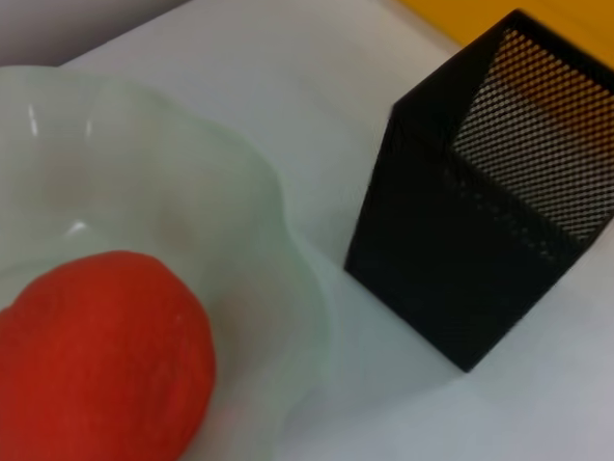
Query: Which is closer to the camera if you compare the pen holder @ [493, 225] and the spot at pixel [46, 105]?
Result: the pen holder @ [493, 225]
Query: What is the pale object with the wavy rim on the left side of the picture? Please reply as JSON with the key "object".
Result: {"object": "bowl"}
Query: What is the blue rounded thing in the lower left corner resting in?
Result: The rounded thing in the lower left is red, not blue, and it rests in a pale bowl.
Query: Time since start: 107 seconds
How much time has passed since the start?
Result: 107 seconds have passed since the start.
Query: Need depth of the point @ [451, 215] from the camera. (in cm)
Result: 21.1 centimeters
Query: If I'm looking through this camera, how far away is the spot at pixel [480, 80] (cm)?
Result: 25.2 centimeters
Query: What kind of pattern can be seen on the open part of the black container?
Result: It has a mesh pattern made of many small holes.
